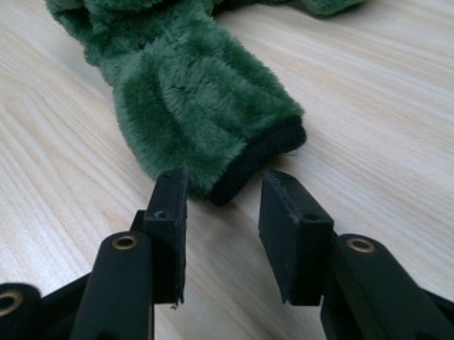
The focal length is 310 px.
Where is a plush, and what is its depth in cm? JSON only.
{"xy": [210, 114], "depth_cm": 12.7}
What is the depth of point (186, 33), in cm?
14.6
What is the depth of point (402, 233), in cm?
11.2
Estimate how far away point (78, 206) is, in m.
0.14
